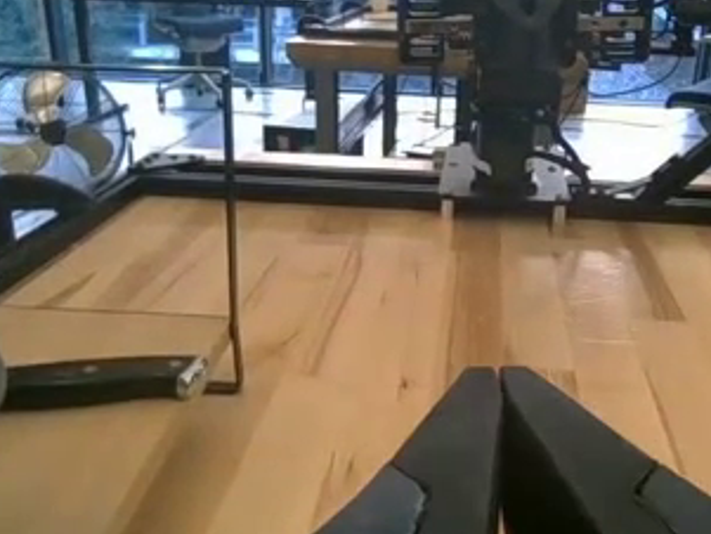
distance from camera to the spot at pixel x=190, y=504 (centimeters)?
I'd estimate 36.8 centimeters.
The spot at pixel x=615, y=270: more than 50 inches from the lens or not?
Nope.
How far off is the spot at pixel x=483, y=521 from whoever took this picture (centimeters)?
Somewhere near 6.3 centimeters.
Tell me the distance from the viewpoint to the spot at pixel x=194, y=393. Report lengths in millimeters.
The spot at pixel x=194, y=393 sits about 381 millimeters away.
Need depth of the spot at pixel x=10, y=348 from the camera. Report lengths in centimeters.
41.6 centimeters, roughly.
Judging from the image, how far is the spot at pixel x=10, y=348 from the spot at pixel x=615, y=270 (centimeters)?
approx 45.1 centimeters
